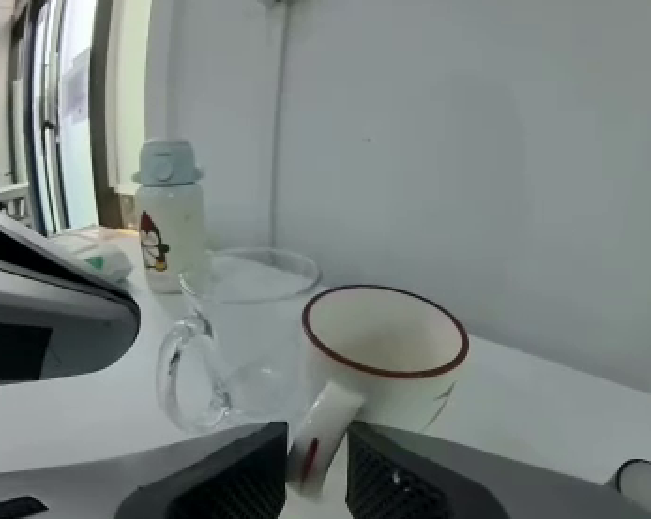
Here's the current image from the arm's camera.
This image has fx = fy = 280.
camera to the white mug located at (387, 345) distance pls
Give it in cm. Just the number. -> 13.9
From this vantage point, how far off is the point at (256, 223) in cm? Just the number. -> 54.4
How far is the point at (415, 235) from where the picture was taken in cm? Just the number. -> 42.0
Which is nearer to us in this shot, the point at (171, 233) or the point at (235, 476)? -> point at (235, 476)
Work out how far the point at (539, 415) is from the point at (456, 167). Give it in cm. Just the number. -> 31.7
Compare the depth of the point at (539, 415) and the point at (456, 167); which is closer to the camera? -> point at (539, 415)
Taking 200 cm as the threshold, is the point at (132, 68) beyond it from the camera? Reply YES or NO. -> NO
